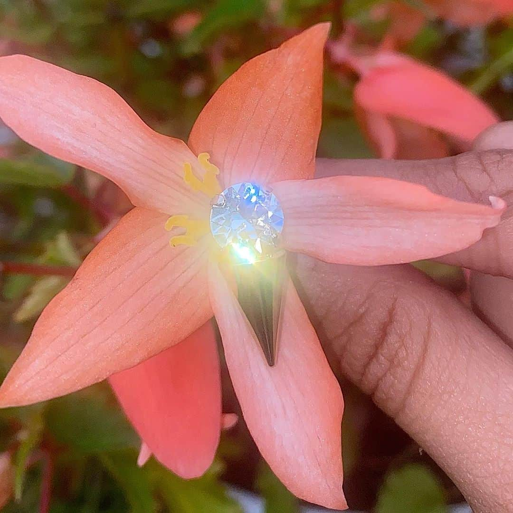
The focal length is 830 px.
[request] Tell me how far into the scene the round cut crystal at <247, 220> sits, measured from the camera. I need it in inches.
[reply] approximately 4.2 in
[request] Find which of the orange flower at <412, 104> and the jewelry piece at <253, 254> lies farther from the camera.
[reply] the orange flower
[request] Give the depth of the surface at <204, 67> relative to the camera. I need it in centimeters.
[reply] approximately 21.4 cm
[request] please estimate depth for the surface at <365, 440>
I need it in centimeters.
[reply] approximately 19.2 cm
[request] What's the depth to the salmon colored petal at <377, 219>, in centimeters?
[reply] approximately 10.0 cm
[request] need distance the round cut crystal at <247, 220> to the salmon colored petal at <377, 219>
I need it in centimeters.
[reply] approximately 1.7 cm
